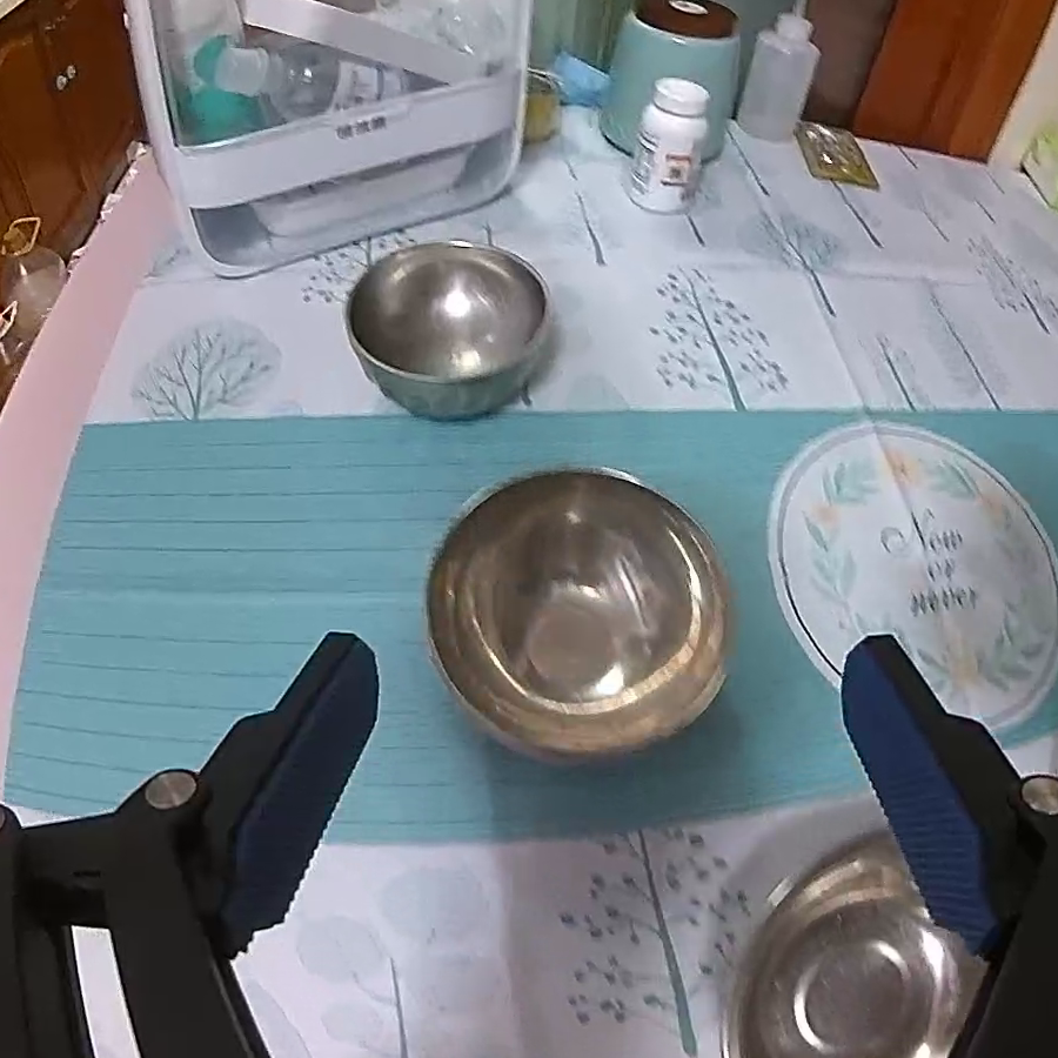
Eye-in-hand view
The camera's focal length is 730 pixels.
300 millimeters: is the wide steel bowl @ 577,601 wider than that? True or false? False
